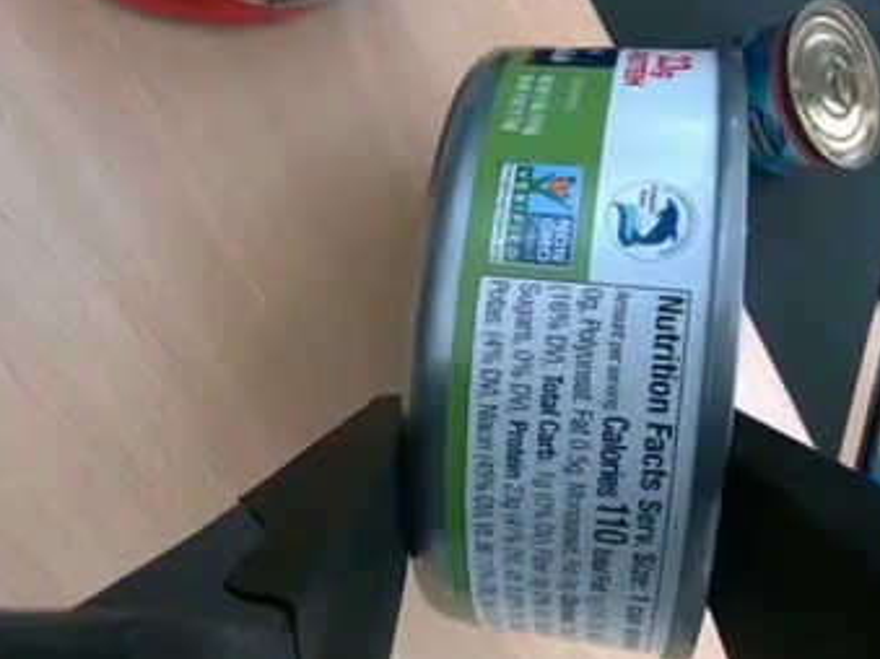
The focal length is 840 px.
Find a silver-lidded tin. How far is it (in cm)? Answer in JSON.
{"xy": [818, 84], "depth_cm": 42.3}
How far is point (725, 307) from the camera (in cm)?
8.1
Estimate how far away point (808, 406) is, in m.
0.472
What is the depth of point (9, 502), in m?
0.119
